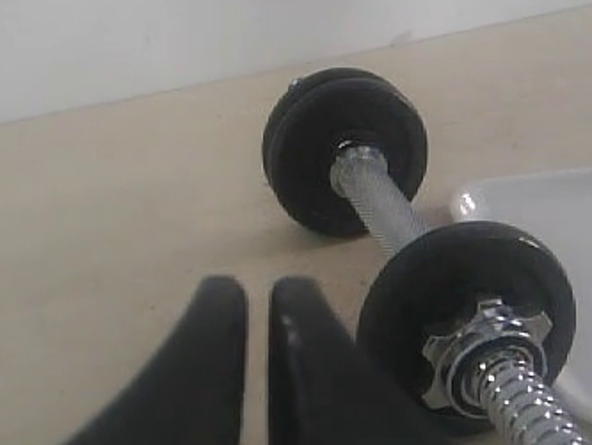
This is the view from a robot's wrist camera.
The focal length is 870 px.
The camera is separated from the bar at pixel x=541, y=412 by 31.1 cm.
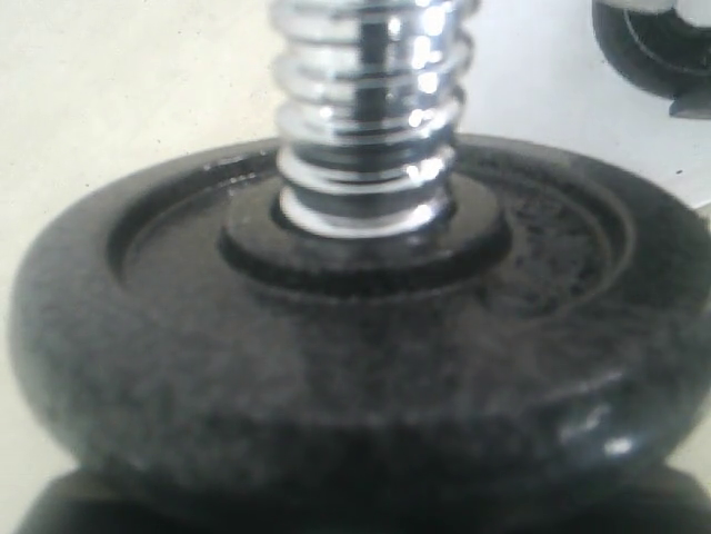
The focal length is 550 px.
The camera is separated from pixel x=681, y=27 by 29.9 cm.
